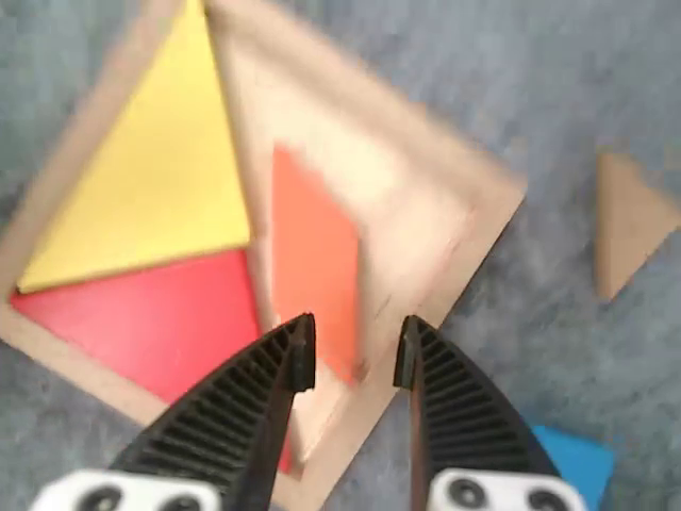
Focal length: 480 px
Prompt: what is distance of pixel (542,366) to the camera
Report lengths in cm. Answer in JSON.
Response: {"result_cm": 16.0}

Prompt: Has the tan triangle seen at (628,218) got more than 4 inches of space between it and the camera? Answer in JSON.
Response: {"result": true}

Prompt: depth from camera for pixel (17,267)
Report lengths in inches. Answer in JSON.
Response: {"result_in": 5.7}

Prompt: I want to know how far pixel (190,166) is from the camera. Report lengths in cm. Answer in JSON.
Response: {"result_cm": 14.4}

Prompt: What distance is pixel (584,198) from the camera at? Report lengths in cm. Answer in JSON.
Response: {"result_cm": 15.7}

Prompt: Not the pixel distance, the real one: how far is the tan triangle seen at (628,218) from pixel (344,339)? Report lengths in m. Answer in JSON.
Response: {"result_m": 0.096}

